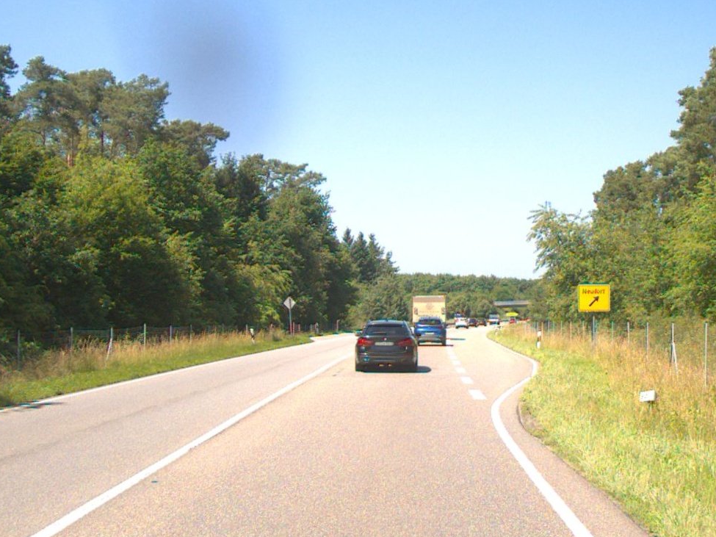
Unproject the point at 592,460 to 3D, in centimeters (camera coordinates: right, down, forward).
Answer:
(248, 193, 1236)

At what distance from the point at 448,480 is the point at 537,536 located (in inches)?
114

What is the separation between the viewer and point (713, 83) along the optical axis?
76316 millimetres

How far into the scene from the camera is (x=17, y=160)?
189 feet

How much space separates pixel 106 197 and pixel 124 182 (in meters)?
6.25

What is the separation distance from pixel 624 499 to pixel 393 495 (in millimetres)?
2033

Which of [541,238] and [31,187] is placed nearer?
[31,187]

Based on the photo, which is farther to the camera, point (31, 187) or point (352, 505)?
point (31, 187)

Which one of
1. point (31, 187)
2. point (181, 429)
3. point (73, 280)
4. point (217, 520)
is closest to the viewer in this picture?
point (217, 520)

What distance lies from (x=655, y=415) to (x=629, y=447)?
3309 mm

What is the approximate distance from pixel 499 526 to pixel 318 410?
11.1 m

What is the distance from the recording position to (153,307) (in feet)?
198

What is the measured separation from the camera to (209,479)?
1141cm

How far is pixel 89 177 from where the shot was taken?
6341 centimetres

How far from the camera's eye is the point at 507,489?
10763 mm

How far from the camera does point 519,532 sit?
860cm

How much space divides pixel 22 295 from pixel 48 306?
4.47 ft

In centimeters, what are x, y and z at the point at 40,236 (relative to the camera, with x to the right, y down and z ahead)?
(-1334, -128, 5077)

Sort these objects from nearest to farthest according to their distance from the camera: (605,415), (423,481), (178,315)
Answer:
(423,481) → (605,415) → (178,315)

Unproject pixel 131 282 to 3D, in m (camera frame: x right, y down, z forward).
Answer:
(-10.99, 0.68, 58.29)

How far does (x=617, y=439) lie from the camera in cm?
1374

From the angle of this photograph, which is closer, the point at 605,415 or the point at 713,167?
the point at 605,415

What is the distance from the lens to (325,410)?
19.8 m
